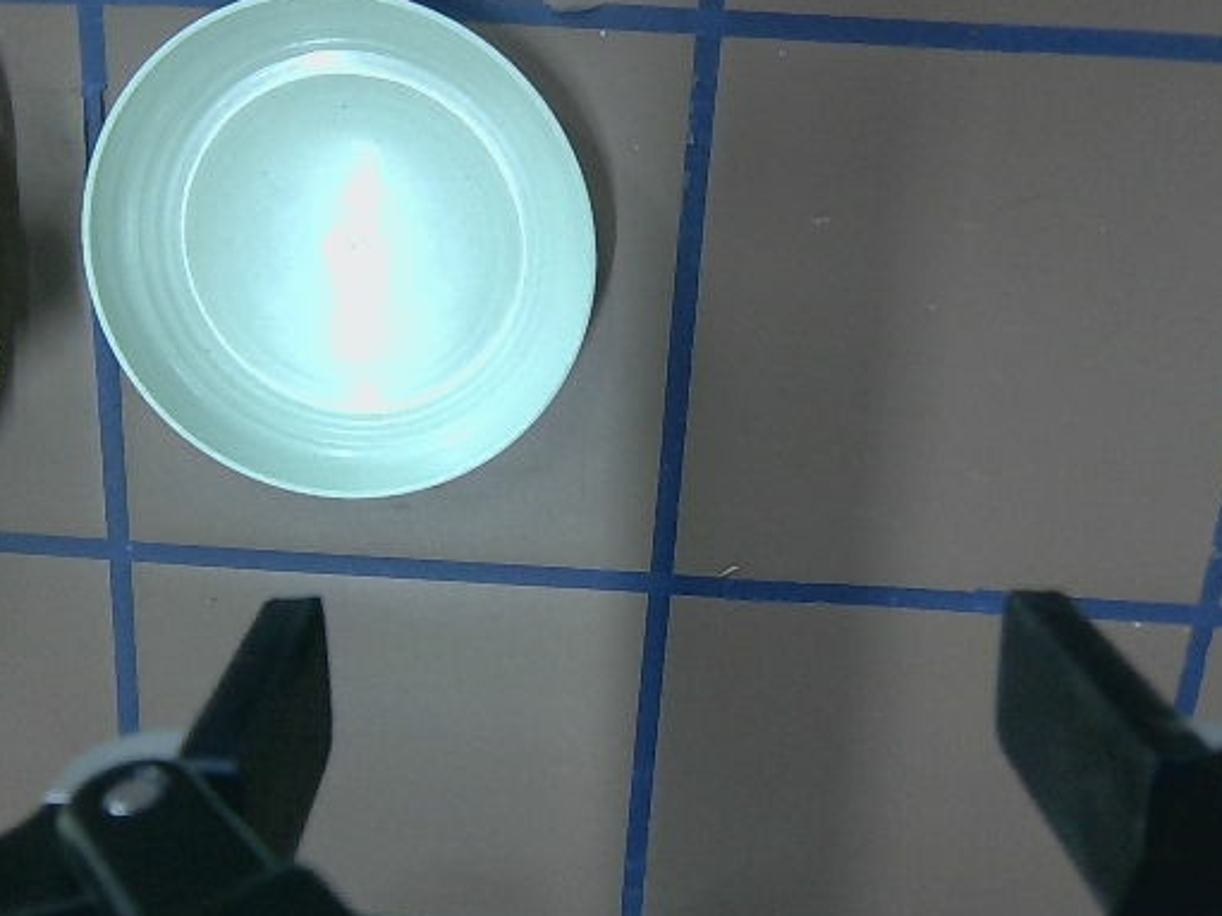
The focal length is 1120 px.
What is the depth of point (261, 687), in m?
0.120
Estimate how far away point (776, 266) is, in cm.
45.3
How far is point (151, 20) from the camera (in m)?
0.433
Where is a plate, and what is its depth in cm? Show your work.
Position in the image: (340, 223)
Opposite edges: (84, 242), (594, 242)
Span in pixels = 594 - 84 = 510 px
Actual span ≈ 19.7 cm
Distance from the camera = focal length * actual span / span in pixels = 1120 * 19.7 / 510 = 43.3 cm
